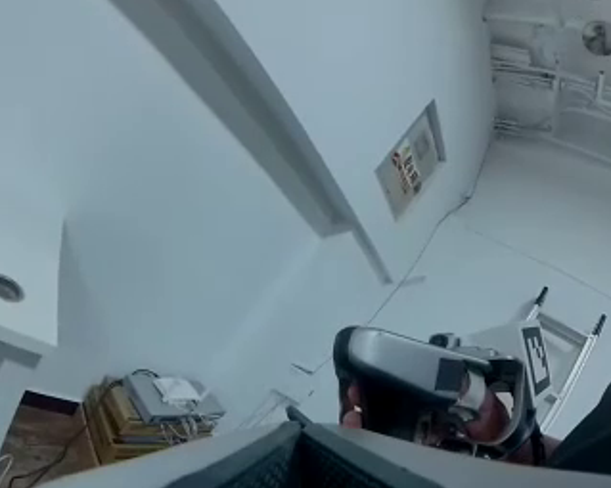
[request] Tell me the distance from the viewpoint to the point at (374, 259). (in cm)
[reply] 161.6 cm
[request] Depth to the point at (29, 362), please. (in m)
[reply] 0.289 m
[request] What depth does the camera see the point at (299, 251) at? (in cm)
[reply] 135.5 cm
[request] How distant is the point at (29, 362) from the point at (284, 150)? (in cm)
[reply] 101.0 cm
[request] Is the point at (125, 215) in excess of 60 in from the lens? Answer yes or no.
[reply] no
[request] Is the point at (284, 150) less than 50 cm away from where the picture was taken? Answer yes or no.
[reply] no
